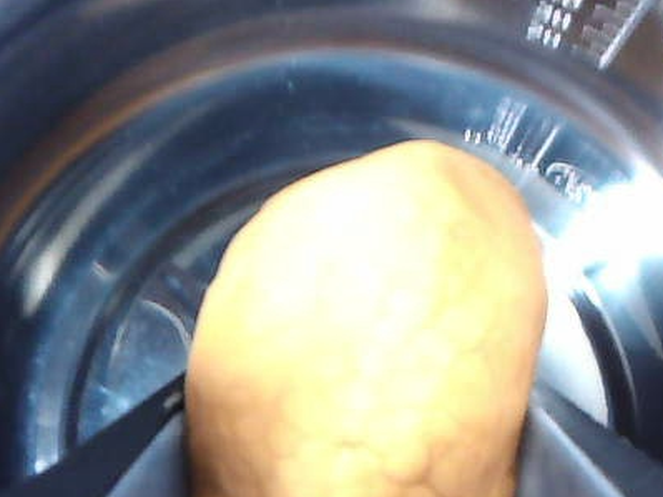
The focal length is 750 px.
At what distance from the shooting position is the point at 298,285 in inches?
4.01

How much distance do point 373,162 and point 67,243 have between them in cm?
8.9

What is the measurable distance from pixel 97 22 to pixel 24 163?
0.115 ft

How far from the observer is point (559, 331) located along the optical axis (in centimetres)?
17.9

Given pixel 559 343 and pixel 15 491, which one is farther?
pixel 559 343

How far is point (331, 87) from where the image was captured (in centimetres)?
16.2

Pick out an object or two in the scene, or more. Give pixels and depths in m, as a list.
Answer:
- orange-brown potato (368, 383): 0.094 m

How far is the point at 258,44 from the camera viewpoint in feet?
0.51

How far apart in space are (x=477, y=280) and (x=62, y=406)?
12.0 centimetres

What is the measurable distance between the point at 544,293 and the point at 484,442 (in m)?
0.03

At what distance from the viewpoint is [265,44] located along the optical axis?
0.15m

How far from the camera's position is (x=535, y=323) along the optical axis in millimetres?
110

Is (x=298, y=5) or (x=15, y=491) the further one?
(x=298, y=5)

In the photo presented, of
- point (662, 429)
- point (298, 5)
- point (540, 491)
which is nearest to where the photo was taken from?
point (540, 491)

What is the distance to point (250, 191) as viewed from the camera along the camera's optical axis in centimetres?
18.1

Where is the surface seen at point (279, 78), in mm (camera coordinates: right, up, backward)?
(-11, 36, -161)

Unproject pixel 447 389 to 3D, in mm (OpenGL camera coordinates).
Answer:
(15, -18, -95)

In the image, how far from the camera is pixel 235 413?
0.10 meters
